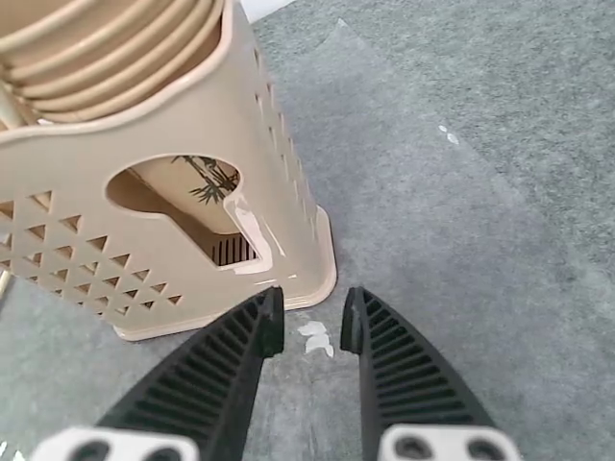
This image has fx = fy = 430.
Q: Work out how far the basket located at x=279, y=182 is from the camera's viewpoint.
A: Around 17.7 centimetres
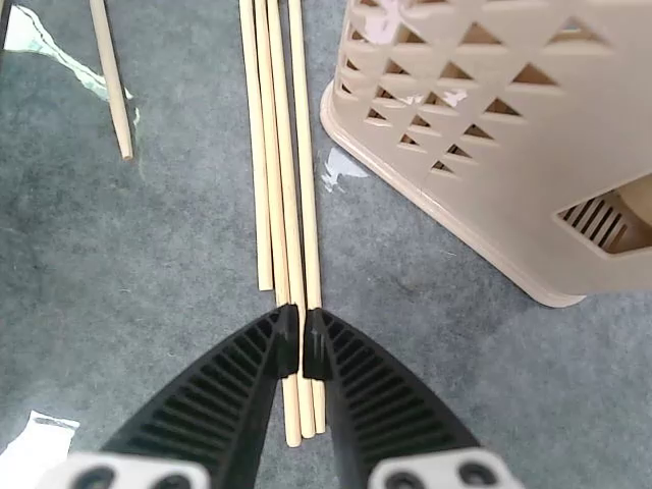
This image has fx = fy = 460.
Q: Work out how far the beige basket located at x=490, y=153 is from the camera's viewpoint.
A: Around 14.1 centimetres
